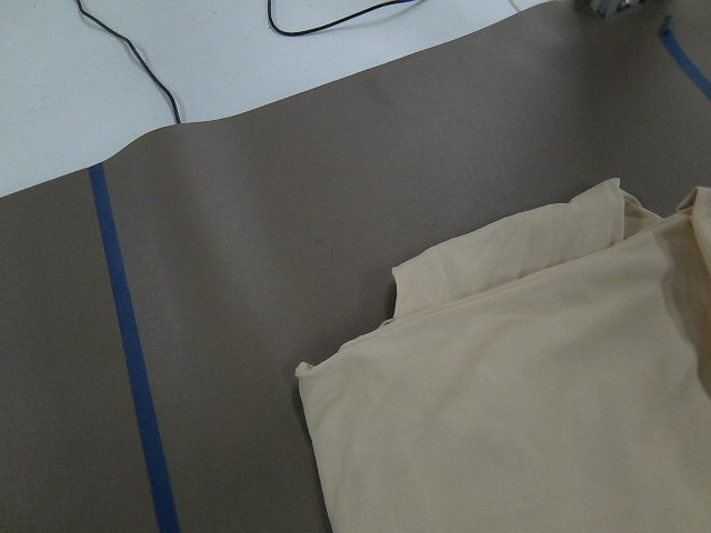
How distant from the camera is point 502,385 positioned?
0.882 feet

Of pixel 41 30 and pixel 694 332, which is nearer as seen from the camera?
pixel 694 332

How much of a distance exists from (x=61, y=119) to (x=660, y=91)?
52.4 cm

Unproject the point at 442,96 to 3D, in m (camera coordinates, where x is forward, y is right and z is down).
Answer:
(0.355, 0.060, -0.119)

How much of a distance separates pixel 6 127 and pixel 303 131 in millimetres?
354

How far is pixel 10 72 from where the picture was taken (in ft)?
1.788

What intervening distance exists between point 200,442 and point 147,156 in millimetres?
196

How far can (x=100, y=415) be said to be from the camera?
0.278 metres

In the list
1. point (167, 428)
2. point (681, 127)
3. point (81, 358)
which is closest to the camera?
point (167, 428)

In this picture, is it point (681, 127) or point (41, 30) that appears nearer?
point (681, 127)

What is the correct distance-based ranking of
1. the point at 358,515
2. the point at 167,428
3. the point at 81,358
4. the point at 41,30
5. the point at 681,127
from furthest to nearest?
the point at 41,30 > the point at 681,127 > the point at 81,358 > the point at 167,428 > the point at 358,515

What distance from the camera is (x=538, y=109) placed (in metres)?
0.344

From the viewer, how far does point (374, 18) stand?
21.43 inches

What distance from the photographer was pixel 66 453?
0.887ft

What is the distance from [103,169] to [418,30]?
0.347 meters

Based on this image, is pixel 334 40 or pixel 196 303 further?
pixel 334 40

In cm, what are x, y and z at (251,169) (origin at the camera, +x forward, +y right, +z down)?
(34.0, -6.9, -6.6)

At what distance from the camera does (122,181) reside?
344mm

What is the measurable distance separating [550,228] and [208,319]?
20.7cm

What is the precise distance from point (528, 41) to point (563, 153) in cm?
10.0

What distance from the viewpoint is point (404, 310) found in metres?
0.290

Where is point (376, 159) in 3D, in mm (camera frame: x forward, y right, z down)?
(337, 13, -72)

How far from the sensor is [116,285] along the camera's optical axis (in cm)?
31.0
